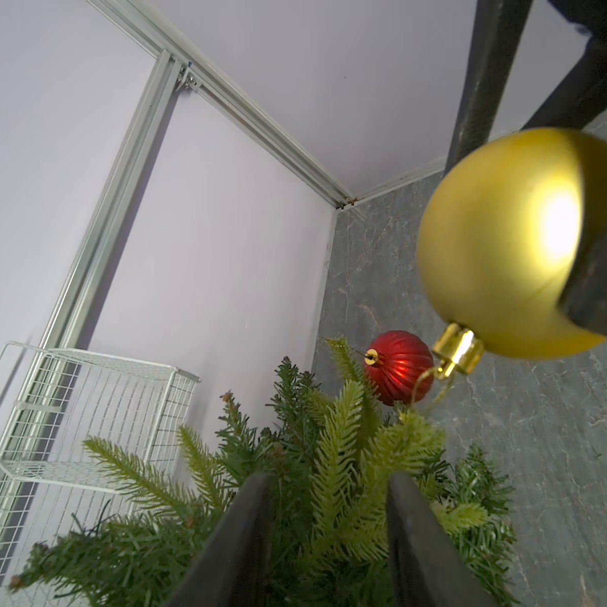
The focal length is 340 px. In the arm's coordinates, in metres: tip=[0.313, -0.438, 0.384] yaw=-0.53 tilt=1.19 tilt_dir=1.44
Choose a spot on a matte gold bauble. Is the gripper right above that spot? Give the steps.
Matte gold bauble: at (520, 209)
Where the gripper would land: (592, 515)
Offset right in the image ≈ 0.069 m, ignoring height (the point only appears left of the landing spot because of the viewpoint)
Offset up in the image ≈ 0.046 m
Image right, in the arm's axes = (cos(yaw), sin(yaw)) = (cos(-0.53), sin(-0.53)) = (0.863, -0.506)
Image up, in the arm's axes = (-sin(yaw), cos(yaw)) = (0.506, 0.863)
Move = offset right × image right + offset up × image up = 0.069 × (0.863, -0.506) + 0.046 × (0.506, 0.863) = (0.083, 0.005) m
New position = tip + move = (0.313, -0.438) + (0.083, 0.005) = (0.396, -0.433) m
Distance to move = √(0.083² + 0.005²) = 0.083 m
Lined up (within 0.02 m)? 0.083 ≥ 0.02, so no
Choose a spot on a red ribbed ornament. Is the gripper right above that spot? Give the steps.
Red ribbed ornament: at (399, 359)
Where the gripper would land: (592, 515)
Offset right in the image ≈ -0.051 m
Offset up in the image ≈ 0.093 m
Image right, in the arm's axes = (cos(yaw), sin(yaw)) = (cos(-0.53), sin(-0.53)) = (0.863, -0.506)
Image up, in the arm's axes = (-sin(yaw), cos(yaw)) = (0.506, 0.863)
Move = offset right × image right + offset up × image up = -0.051 × (0.863, -0.506) + 0.093 × (0.506, 0.863) = (0.003, 0.106) m
New position = tip + move = (0.313, -0.438) + (0.003, 0.106) = (0.316, -0.332) m
Distance to move = √(0.003² + 0.106²) = 0.106 m
Lined up (within 0.02 m)? 0.106 ≥ 0.02, so no
